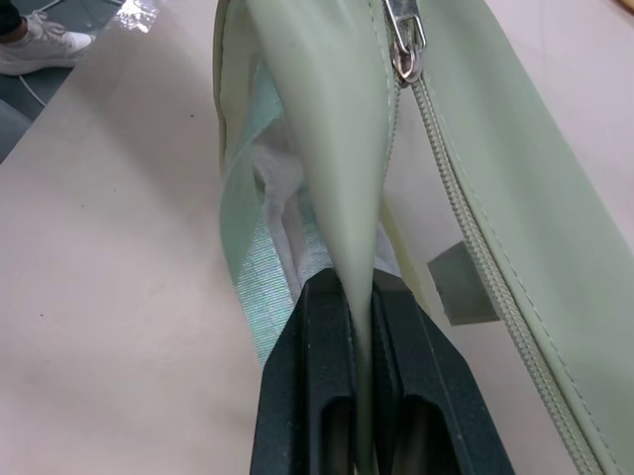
Input: What's the straight distance from the point at x=378, y=312 over to the point at x=148, y=35? (in metres)
Output: 0.288 meters
Input: In this picture, how far from the camera is the point at x=167, y=239? (in metres)
Output: 0.222 meters
Input: Is the point at x=148, y=35 nearer than 0.2 meters to the camera or not? Write 1 for yes and 0 for no.
Output: 0
Input: In terms of distance to the camera, which is greater: the point at x=438, y=333 or the point at x=450, y=154?
Output: the point at x=450, y=154
Input: depth of the point at x=377, y=37
(in metres)
Output: 0.089 meters
Input: In this photo, does the point at x=276, y=45 lie less than 0.13 meters from the point the shot was taken from? Write 1 for yes and 0 for no.
Output: 1
Input: What's the depth to the point at x=378, y=312? (in metres)
Output: 0.071 meters
